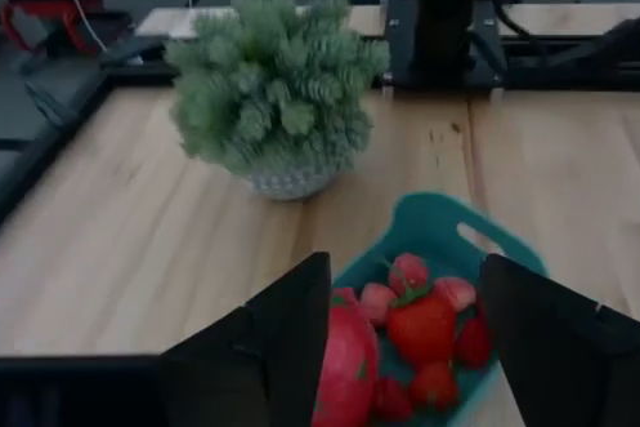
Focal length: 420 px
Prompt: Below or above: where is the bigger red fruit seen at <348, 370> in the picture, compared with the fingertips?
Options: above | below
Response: below

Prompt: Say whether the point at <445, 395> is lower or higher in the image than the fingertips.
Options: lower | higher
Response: lower

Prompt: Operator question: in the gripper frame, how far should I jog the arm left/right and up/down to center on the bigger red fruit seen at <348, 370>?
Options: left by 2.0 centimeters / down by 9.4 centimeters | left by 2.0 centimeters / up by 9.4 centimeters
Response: left by 2.0 centimeters / down by 9.4 centimeters

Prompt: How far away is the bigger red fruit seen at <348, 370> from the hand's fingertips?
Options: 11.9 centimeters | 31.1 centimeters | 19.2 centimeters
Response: 11.9 centimeters

